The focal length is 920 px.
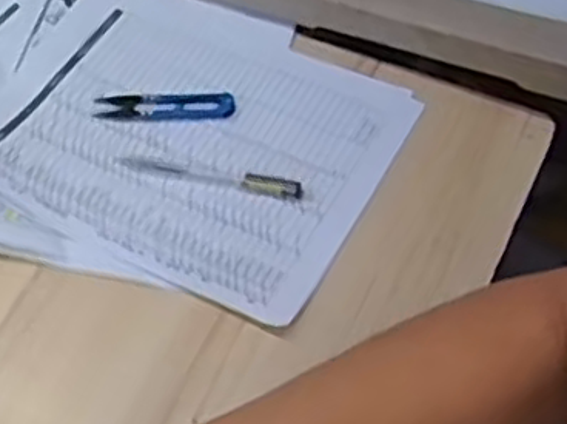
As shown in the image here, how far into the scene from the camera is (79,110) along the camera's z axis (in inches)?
26.84

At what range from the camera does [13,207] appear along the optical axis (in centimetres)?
62.8

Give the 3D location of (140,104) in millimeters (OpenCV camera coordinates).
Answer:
(-105, -79, 688)

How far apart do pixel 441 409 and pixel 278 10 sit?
0.405 meters

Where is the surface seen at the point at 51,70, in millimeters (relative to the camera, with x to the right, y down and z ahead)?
(-174, -106, 705)

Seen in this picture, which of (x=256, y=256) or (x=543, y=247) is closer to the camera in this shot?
(x=256, y=256)

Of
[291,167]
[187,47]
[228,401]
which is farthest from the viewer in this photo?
[187,47]

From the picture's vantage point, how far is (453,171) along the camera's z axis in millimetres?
661

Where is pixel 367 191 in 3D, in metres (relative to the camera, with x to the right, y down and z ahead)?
(0.058, -0.014, 0.640)

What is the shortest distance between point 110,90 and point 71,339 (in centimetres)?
20.6

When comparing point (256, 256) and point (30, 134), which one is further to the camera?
point (30, 134)

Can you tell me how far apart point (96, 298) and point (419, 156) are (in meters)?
0.248

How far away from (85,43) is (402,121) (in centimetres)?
24.9

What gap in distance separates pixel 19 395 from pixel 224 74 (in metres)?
0.281

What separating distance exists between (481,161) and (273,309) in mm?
197

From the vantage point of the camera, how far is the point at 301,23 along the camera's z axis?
0.714m

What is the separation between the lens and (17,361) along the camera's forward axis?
57.1 cm

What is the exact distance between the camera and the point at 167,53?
2.337 ft

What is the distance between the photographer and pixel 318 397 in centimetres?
40.3

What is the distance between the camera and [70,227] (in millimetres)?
624

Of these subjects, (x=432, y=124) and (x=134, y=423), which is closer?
(x=134, y=423)

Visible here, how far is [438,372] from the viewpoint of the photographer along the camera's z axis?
39.6 centimetres

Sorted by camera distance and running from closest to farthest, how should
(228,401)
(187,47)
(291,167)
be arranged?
(228,401)
(291,167)
(187,47)
